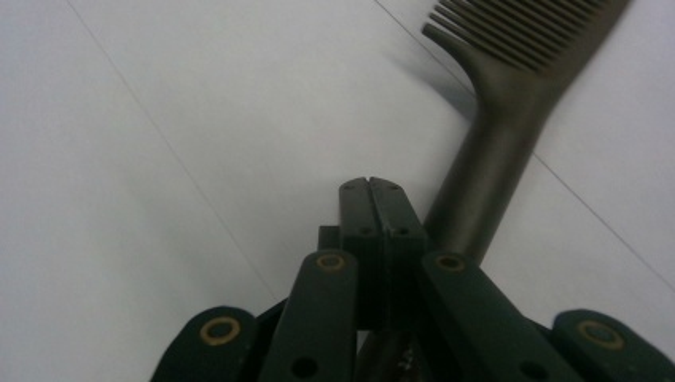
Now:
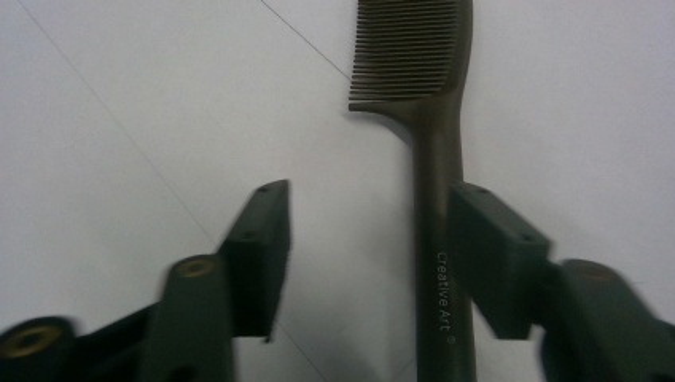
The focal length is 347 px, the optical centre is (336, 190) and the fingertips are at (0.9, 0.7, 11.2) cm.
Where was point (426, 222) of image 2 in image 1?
[566, 323]
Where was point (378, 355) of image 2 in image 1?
out of view
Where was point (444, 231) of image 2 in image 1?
[615, 351]
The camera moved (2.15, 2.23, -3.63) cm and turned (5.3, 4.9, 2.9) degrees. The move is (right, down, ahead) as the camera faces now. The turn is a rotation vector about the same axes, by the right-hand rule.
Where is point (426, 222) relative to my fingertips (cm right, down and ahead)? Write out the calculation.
Match in image 1: (566, 323)
Lens distortion: small
Corrected for the turn = (566, 323) rotated by (-5.3, -4.9, -2.9) degrees = (540, 342)
Disparity in y = 342 - 222 = 120 px
Pixels from centre = 342 - 190 = 152 px
Depth = (focal length × move down - pixels from centre × move ahead) / disparity = (347 × 2.23 - 152 × (-3.63)) / 120 = (773.81 - (-551.76)) / 120 = 1325.57 / 120 = 11.0 cm
Right of the camera = (x - centre x) × depth / focal length = (426 - 336) × 11.0 / 347 = 2.9 cm
Down from the camera = (y - centre y) × depth / focal length = (222 - 190) × 11.0 / 347 = 1.0 cm
Offset = (right, down, depth) - fingertips = (2.9, 1.0, 11.0) - (0.9, 0.7, 11.2) = (2.0, 0.3, -0.2) cm
Is that point where the fingertips would close? yes
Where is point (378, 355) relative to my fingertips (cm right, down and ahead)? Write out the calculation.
Match in image 1: out of view, so can't triangulate
Depth by eye ≈ 12.9 cm
Right of the camera = (x - centre x) × depth / focal length = (378 - 336) × 12.9 / 347 = 1.6 cm
Down from the camera = (y - centre y) × depth / focal length = (355 - 190) × 12.9 / 347 = 6.1 cm
Offset = (right, down, depth) - fingertips = (1.6, 6.1, 12.9) - (0.9, 0.7, 11.2) = (0.7, 5.4, 1.7) cm
Is that point where the fingertips would close? no
